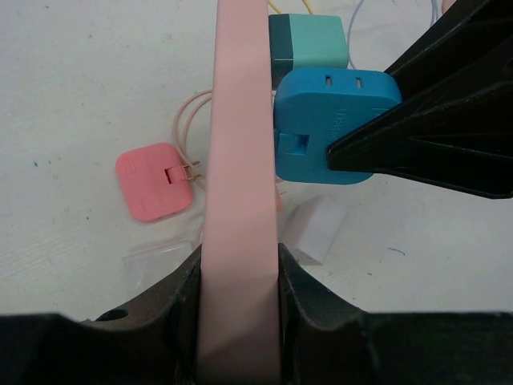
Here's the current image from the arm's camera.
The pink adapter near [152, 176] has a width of 5.6cm.
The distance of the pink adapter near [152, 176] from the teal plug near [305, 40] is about 17.3cm.
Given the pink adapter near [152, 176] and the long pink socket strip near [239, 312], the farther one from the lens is the pink adapter.
